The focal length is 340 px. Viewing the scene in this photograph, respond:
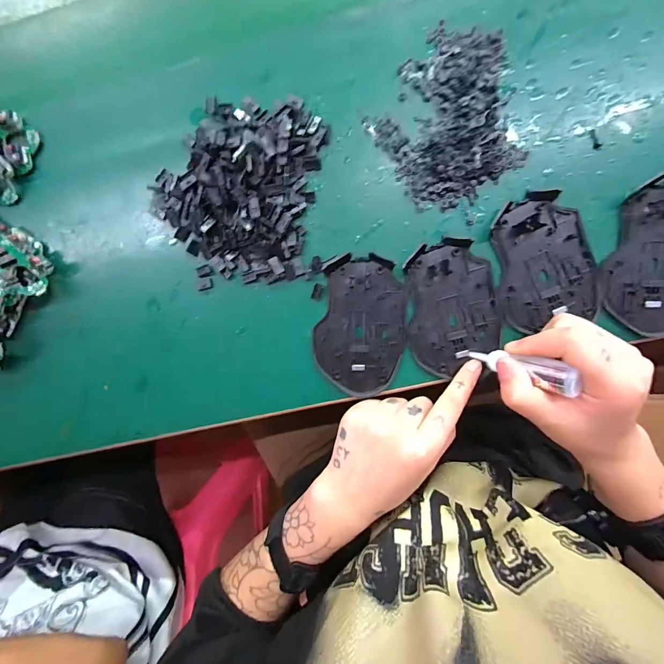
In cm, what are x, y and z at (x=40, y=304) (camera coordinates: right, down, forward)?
(-26.4, -2.5, 30.8)

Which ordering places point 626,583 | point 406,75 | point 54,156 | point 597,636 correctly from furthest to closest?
point 54,156 → point 406,75 → point 626,583 → point 597,636

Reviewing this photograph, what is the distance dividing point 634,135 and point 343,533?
1.248ft

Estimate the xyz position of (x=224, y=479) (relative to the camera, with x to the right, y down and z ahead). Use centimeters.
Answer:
(-24.2, 33.4, 77.0)

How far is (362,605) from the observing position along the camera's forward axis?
0.764 feet

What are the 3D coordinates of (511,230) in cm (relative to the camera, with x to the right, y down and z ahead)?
(14.2, -8.0, 26.9)

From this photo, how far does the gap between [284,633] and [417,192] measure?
1.238ft

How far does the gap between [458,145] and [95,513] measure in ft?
2.443

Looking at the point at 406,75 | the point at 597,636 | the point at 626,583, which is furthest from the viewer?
the point at 406,75

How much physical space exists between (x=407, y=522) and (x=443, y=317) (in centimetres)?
16.6

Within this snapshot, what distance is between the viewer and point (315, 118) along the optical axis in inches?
10.56

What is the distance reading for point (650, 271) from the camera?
264mm

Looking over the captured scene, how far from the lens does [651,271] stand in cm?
26.5

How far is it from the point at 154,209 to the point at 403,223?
20.8 centimetres

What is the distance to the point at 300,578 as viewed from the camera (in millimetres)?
292

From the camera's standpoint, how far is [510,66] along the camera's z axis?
0.256m

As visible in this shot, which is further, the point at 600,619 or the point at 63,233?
the point at 63,233

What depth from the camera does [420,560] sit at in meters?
0.249

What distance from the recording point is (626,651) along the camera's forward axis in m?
0.171

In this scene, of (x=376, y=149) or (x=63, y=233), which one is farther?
(x=63, y=233)

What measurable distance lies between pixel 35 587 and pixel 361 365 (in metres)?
0.587

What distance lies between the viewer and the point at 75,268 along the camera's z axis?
305 millimetres

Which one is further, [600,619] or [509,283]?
[509,283]
